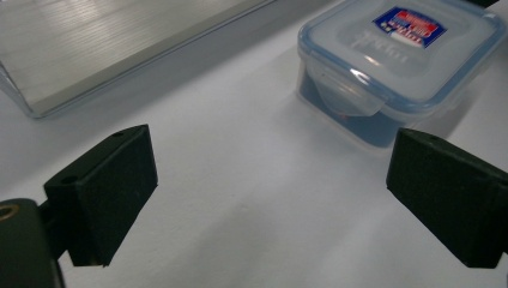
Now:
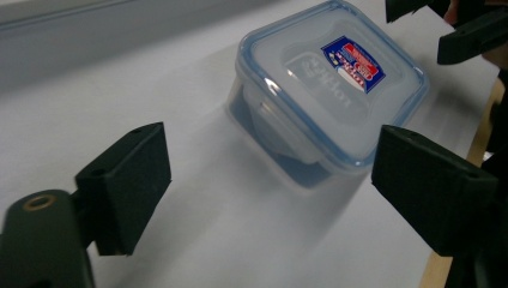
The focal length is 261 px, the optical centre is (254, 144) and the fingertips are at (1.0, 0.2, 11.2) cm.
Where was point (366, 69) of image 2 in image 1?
[422, 28]
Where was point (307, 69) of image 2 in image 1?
[360, 39]
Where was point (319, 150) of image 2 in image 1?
[379, 99]
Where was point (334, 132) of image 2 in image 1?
[393, 83]
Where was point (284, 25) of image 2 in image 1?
[335, 11]
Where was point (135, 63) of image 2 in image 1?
[221, 73]
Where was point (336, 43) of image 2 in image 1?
[388, 14]
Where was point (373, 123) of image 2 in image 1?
[435, 71]
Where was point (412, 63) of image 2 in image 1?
[482, 12]
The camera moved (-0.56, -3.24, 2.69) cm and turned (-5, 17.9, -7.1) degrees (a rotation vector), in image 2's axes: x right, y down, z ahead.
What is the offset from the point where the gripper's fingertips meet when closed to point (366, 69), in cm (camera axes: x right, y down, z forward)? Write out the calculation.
In image 1: (422, 28)
Lens distortion: small
With the camera's turn undone = (422, 28) rotated by (5, -17.9, 7.1) degrees = (340, 33)
Disparity in y = 33 - 69 = -36 px
Pixels from centre = 33 - 144 = -111 px
Depth = (focal length * move down - pixels from centre * move ahead) / disparity = (261 * (-3.24) - (-111) * 2.69) / (-36) = (-845.64 - (-298.59)) / (-36) = -547.05 / (-36) = 15.2 cm
Right of the camera = (x - centre x) * depth / focal length = (366 - 254) * 15.2 / 261 = 6.5 cm
Down from the camera = (y - centre y) * depth / focal length = (69 - 144) * 15.2 / 261 = -4.4 cm
From the fingertips = (right, down, depth) - fingertips = (6.5, -4.4, 15.2) - (1.0, 0.2, 11.2) = (5.5, -4.6, 4.0) cm
Between the fingers? no
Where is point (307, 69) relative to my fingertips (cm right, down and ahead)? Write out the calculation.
In image 1: (360, 39)
Lens distortion: small
With the camera's turn undone = (360, 39) rotated by (5, -17.9, 7.1) degrees = (288, 30)
Disparity in y = 30 - 69 = -39 px
Pixels from centre = 30 - 144 = -114 px
Depth = (focal length * move down - pixels from centre * move ahead) / disparity = (261 * (-3.24) - (-114) * 2.69) / (-39) = (-845.64 - (-306.66)) / (-39) = -538.98 / (-39) = 13.8 cm
Right of the camera = (x - centre x) * depth / focal length = (307 - 254) * 13.8 / 261 = 2.8 cm
Down from the camera = (y - centre y) * depth / focal length = (69 - 144) * 13.8 / 261 = -4.0 cm
From the fingertips = (right, down, depth) - fingertips = (2.8, -4.0, 13.8) - (1.0, 0.2, 11.2) = (1.8, -4.2, 2.6) cm
Between the fingers? no
